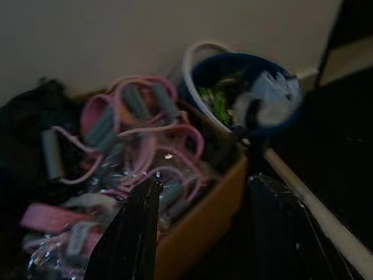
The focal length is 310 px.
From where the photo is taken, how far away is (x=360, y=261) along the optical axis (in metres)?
0.782

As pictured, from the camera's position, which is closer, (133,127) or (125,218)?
(125,218)

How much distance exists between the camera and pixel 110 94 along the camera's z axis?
70.8 centimetres

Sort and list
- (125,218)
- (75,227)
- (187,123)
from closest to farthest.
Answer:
(125,218)
(75,227)
(187,123)

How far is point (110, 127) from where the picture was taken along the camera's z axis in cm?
59.2

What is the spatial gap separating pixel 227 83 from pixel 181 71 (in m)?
0.138

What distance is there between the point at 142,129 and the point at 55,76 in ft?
0.842

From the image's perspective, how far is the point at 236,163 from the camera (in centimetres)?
63.1

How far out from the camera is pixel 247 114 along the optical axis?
793mm

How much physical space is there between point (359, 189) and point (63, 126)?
0.821m

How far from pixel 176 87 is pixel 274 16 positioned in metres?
0.363

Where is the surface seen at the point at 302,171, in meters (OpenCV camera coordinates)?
(0.358, 0.097, 0.949)

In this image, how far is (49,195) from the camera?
580mm

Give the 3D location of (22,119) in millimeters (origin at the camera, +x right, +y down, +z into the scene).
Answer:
(-328, -40, 621)

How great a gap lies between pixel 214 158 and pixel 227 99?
231 mm

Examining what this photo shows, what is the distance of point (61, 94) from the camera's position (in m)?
0.699

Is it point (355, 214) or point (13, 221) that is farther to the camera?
point (355, 214)

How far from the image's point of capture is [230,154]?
25.72 inches

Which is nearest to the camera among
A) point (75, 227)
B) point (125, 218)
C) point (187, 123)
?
point (125, 218)

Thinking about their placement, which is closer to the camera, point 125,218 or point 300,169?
point 125,218

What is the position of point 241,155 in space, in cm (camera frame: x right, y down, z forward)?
(11.5, 3.3, 64.7)

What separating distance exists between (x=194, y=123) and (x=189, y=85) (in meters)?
0.089

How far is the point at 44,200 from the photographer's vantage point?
582 millimetres
